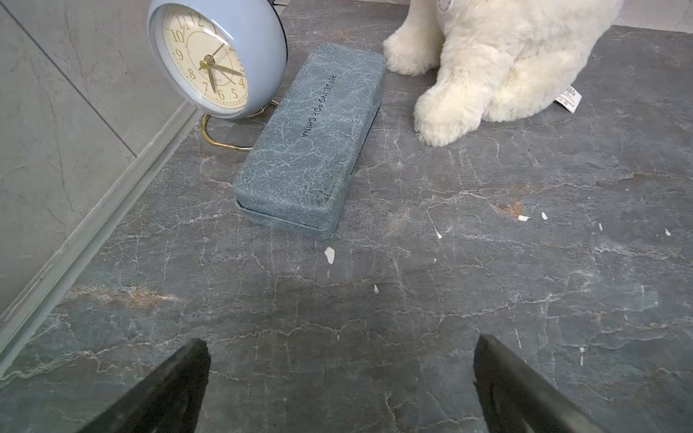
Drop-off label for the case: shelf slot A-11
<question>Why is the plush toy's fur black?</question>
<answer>It isn't black; it's cream-white</answer>
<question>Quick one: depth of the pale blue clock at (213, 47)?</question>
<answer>Seen from the camera, the pale blue clock at (213, 47) lies at a depth of 0.178 m.</answer>
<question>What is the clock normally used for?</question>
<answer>Telling the time</answer>
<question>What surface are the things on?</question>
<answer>A dark grey, marble-look surface</answer>
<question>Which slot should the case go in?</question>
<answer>Slot A-11</answer>
